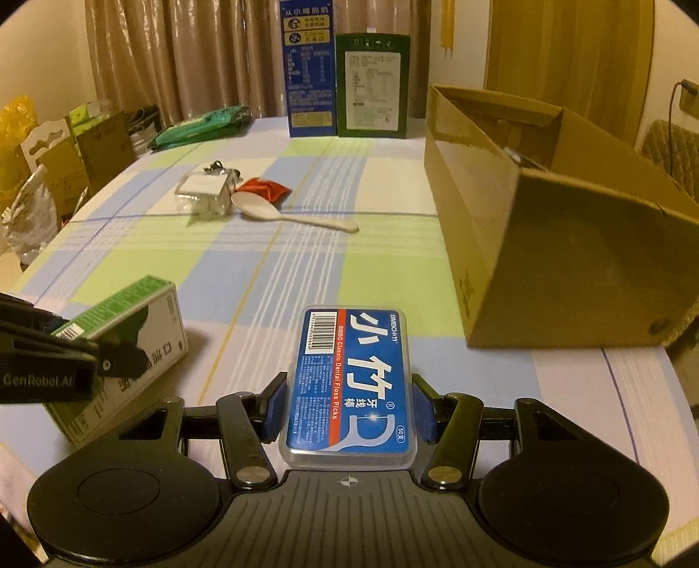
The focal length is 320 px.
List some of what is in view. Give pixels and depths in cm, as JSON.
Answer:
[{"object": "cardboard box", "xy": [555, 227], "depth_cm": 14.4}, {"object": "floss pick case", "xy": [352, 385], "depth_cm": 12.5}]

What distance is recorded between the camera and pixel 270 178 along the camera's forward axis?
431mm

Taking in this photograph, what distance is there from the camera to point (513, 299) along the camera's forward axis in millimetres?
183

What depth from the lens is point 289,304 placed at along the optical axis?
0.845ft

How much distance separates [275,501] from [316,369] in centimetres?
8.1

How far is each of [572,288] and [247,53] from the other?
1.610 metres

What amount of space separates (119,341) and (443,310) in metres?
0.227

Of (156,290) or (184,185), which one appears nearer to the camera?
(156,290)

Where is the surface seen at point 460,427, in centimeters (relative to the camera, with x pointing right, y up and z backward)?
(2.9, -3.2, -7.7)

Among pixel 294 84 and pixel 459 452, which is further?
pixel 294 84

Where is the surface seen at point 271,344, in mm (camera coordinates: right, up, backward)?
(-54, -29, -228)

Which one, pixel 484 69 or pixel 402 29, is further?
pixel 402 29

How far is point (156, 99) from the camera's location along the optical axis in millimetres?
1252

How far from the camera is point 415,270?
0.932 ft

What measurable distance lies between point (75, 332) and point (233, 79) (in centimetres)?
161.3

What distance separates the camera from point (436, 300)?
0.842ft

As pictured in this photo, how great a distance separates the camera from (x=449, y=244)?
289mm

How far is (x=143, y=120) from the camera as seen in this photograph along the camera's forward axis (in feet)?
3.825
